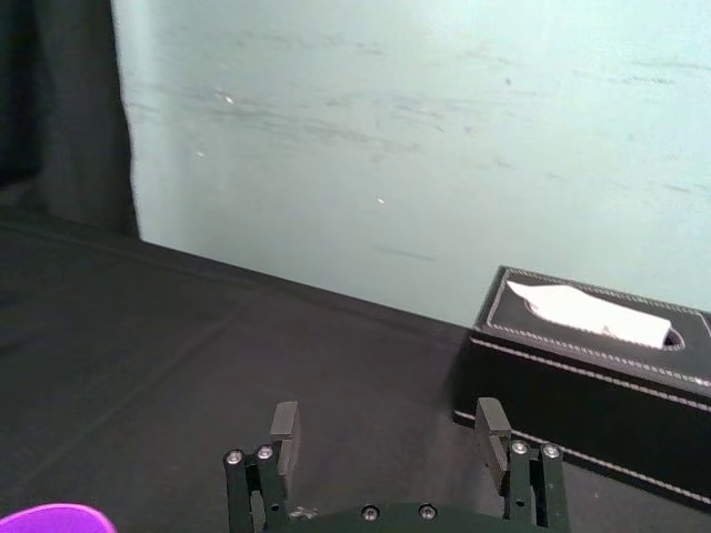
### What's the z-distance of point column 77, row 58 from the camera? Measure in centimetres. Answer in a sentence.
The depth is 74.3 cm.

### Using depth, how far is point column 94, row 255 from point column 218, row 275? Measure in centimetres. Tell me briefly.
Straight line: 18.5 cm.

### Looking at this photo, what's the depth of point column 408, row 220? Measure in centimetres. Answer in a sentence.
That's 76.0 cm.

